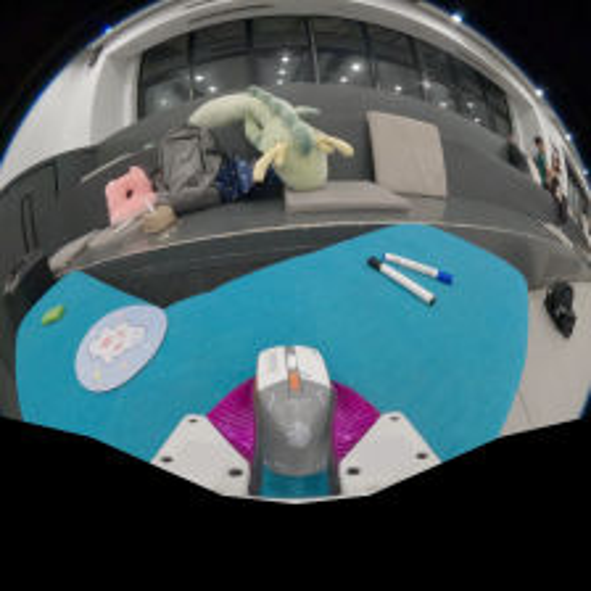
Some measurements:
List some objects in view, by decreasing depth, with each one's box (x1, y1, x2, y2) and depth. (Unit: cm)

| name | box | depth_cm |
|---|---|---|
| beige cushion | [367, 111, 449, 198] | 94.0 |
| pink plush pillow | [106, 166, 158, 224] | 90.8 |
| gray backpack | [150, 124, 222, 216] | 83.9 |
| beige cushion | [285, 182, 409, 214] | 77.9 |
| green dragon plush toy | [187, 87, 354, 193] | 70.8 |
| whiteboard marker | [367, 256, 435, 306] | 31.0 |
| round blue mouse pad | [74, 306, 169, 393] | 26.8 |

